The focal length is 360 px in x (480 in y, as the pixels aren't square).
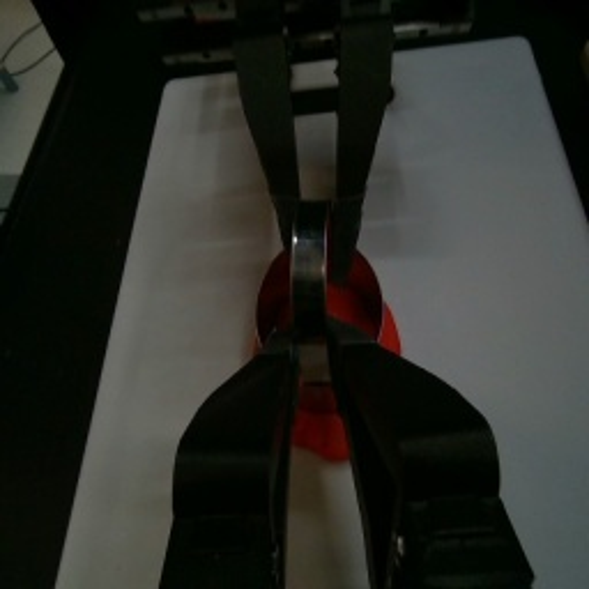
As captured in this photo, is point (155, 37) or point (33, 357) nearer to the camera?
point (33, 357)

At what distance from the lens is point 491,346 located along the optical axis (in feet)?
0.62

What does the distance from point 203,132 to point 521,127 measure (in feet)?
0.72

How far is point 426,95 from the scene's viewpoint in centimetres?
25.5

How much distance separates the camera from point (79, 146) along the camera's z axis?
0.924 ft

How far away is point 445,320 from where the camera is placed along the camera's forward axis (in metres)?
0.20

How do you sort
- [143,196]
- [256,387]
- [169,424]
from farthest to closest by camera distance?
[143,196] > [169,424] > [256,387]

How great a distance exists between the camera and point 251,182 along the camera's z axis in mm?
246

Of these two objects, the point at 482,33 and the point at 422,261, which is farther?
the point at 482,33

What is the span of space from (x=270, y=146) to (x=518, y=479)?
0.16 metres

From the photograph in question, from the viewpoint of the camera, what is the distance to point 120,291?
9.01 inches

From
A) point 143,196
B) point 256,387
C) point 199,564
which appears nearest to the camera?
point 199,564

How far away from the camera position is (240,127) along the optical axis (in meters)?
0.27

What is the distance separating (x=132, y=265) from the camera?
0.23 meters

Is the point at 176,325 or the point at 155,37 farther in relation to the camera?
the point at 155,37

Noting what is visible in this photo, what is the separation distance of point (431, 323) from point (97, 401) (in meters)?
0.19

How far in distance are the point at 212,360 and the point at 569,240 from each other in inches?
8.23

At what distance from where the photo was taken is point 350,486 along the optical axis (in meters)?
0.17

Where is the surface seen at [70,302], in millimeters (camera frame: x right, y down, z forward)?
(-145, 4, 231)

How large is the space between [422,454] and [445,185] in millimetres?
186

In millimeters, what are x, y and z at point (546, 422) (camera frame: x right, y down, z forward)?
(121, 46, 172)

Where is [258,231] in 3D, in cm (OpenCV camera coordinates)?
(-2.3, -3.0, 23.1)

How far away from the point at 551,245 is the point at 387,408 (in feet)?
0.59
